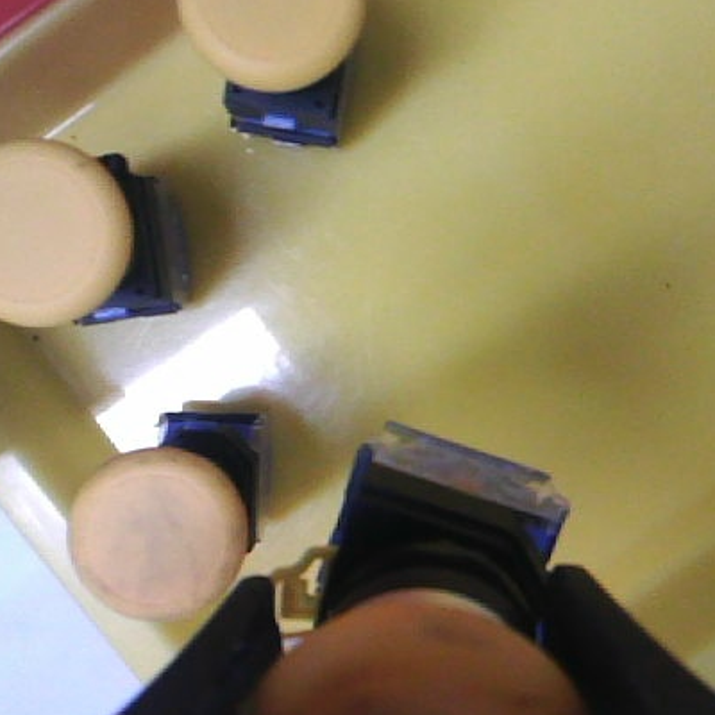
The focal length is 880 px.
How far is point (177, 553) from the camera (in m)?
0.190
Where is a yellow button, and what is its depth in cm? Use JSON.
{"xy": [36, 226], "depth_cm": 18.2}
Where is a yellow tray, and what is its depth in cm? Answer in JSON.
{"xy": [647, 247], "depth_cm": 26.4}
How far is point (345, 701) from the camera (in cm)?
8.3
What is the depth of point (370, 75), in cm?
25.7
